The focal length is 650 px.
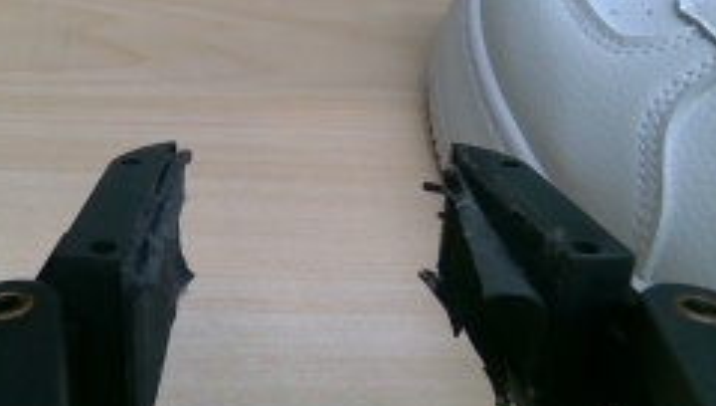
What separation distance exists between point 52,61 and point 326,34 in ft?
0.31

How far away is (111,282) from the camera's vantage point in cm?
6.8

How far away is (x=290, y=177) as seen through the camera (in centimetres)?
17.4

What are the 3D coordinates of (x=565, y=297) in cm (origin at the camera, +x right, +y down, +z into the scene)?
(2.3, 1.0, 7.8)

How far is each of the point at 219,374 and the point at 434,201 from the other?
8.0 cm

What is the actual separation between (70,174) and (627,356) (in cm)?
12.8

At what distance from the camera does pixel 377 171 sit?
0.18 m

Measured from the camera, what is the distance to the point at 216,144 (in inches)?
6.85

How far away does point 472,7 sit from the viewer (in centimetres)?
19.5

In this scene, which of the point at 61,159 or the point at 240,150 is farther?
the point at 240,150

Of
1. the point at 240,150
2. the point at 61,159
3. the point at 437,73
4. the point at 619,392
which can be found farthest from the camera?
the point at 437,73

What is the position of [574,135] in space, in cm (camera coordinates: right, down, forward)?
(4.7, -1.5, 15.1)

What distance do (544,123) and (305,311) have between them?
7.0 cm

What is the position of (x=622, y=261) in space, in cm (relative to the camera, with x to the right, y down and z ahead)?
(2.9, 0.6, 7.8)

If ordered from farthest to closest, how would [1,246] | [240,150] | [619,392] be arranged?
[240,150]
[1,246]
[619,392]

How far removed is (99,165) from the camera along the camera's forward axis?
0.517 ft

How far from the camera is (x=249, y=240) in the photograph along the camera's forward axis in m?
0.16

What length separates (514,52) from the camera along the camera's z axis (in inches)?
6.74

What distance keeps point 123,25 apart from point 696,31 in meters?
0.16

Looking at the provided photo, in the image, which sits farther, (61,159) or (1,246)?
(61,159)

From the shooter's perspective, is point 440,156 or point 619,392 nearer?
point 619,392

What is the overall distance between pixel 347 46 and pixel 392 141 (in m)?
0.05

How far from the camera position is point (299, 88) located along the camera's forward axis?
0.659ft
